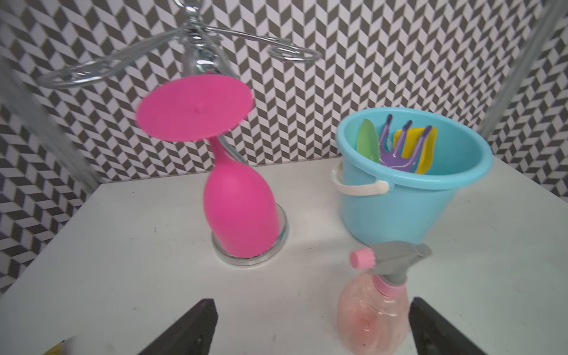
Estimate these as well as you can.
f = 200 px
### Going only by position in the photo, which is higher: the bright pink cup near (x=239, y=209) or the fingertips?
In the photo, the bright pink cup near (x=239, y=209) appears higher than the fingertips.

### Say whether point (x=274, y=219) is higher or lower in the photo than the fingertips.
Point (x=274, y=219) is higher in the photo.

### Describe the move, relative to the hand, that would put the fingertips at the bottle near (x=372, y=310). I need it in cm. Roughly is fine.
From the current fingertip position, the bottle near (x=372, y=310) is reached by moving 8 centimeters to the right, 11 centimeters down and 7 centimeters forward.

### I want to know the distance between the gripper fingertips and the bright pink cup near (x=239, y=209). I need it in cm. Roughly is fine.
From the fingertips, the distance to the bright pink cup near (x=239, y=209) comes to 13 centimeters.

